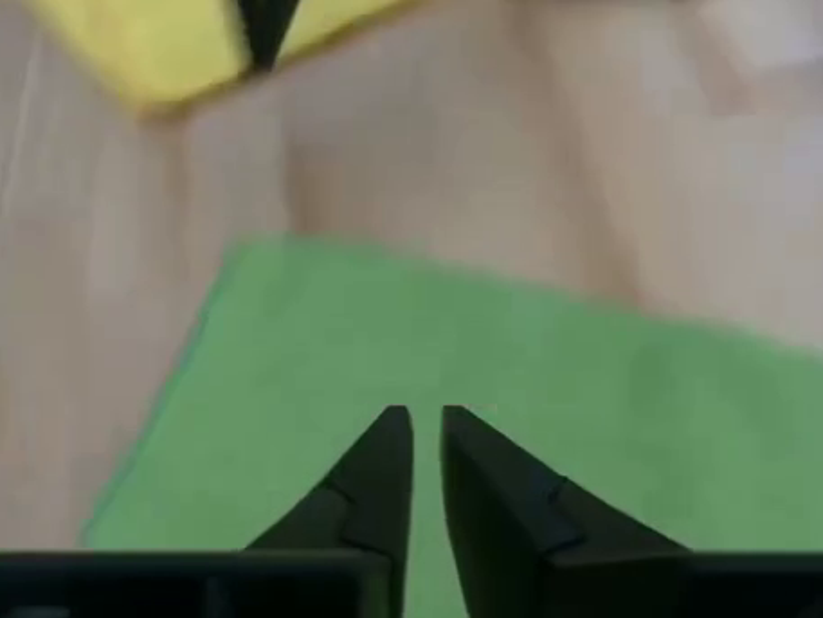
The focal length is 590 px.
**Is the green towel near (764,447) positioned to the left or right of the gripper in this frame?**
right

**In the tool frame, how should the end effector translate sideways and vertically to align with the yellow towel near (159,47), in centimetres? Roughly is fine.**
13 to the left / 9 up

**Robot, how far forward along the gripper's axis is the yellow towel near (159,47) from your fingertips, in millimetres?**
254

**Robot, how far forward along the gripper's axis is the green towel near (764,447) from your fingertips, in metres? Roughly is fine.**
0.08

